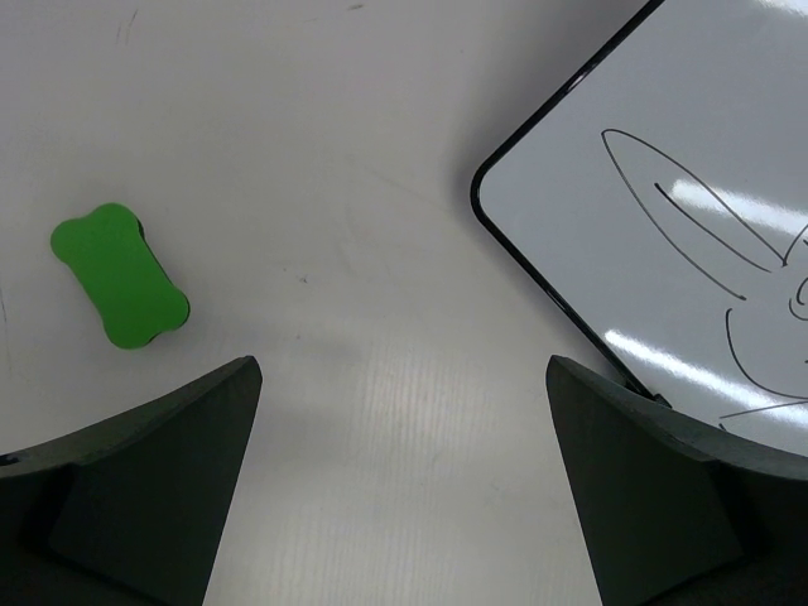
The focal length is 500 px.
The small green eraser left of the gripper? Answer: yes
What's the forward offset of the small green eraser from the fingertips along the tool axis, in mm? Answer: 90 mm
